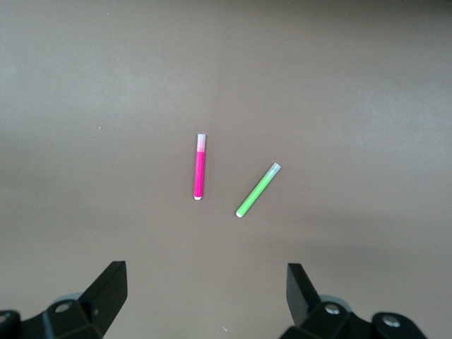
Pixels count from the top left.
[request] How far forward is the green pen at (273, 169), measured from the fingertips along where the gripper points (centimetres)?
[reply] 38.6 cm.
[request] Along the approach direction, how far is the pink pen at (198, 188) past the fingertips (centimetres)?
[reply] 39.0 cm.
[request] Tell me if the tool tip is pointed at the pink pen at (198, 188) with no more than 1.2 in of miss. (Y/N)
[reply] N.
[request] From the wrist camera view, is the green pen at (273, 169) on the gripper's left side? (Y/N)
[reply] N.
